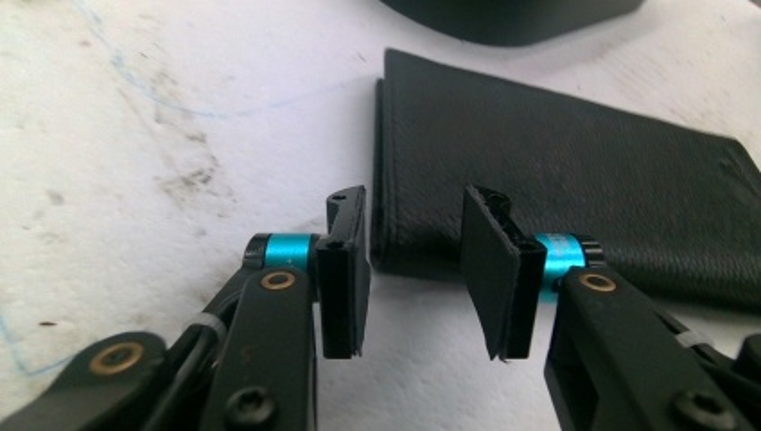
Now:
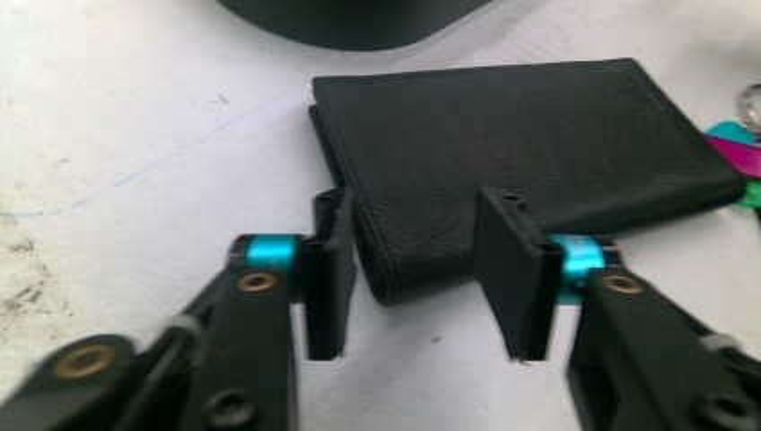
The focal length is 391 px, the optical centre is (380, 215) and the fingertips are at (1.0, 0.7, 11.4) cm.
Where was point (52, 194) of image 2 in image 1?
[221, 102]
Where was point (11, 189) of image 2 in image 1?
[189, 90]
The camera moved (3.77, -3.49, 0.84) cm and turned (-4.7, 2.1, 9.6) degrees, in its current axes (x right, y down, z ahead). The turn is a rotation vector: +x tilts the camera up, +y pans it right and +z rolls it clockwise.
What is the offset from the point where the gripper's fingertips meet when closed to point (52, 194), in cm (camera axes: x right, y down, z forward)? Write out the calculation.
In image 1: (221, 102)
Lens distortion: small
With the camera's turn undone = (221, 102) rotated by (4.7, -2.1, -9.6) degrees = (180, 95)
Shift in x = 180 − 52 = 128 px
Pixels from centre = 180 − 380 = -200 px
Depth = (focal length × move right − pixels from centre × move ahead) ÷ shift = (391 × 3.77 − (-200) × 0.84) ÷ 128 = (1474.07 − (-168)) ÷ 128 = 1642.07 ÷ 128 = 12.8 cm
Right of the camera ≈ -10.9 cm
Down from the camera ≈ -0.7 cm
From the fingertips = (right, down, depth) − fingertips = (-10.9, -0.7, 12.8) − (1.0, 0.7, 11.4) = (-11.9, -1.4, 1.4) cm
Between the fingers? no
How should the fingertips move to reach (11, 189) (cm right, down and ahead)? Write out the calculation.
In image 1: (189, 90)
Lens distortion: small
With the camera's turn undone = (189, 90) rotated by (4.7, -2.1, -9.6) degrees = (143, 88)
Shift in x = 143 − 11 = 132 px
Pixels from centre = 143 − 380 = -237 px
Depth = (focal length × move right − pixels from centre × move ahead) ÷ shift = (391 × 3.77 − (-237) × 0.84) ÷ 132 = (1474.07 − (-199.08)) ÷ 132 = 1673.15 ÷ 132 = 12.7 cm
Right of the camera = (x − centre x) × depth ÷ focal length = (11 − 380) × 12.7 ÷ 391 = -12.0 cm
Down from the camera = (y − centre y) × depth ÷ focal length = (189 − 215) × 12.7 ÷ 391 = -0.8 cm
From the fingertips = (right, down, depth) − fingertips = (-12.0, -0.8, 12.7) − (1.0, 0.7, 11.4) = (-13.0, -1.5, 1.3) cm
Between the fingers? no
